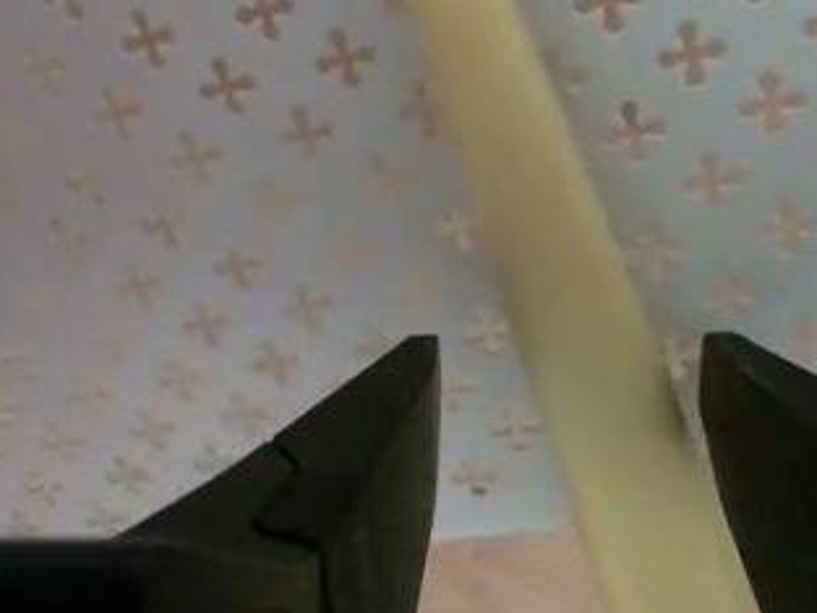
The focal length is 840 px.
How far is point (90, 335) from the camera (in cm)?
12.3
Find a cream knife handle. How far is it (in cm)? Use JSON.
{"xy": [635, 478], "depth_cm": 10.8}
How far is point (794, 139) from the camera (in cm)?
10.0
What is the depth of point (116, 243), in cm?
11.6
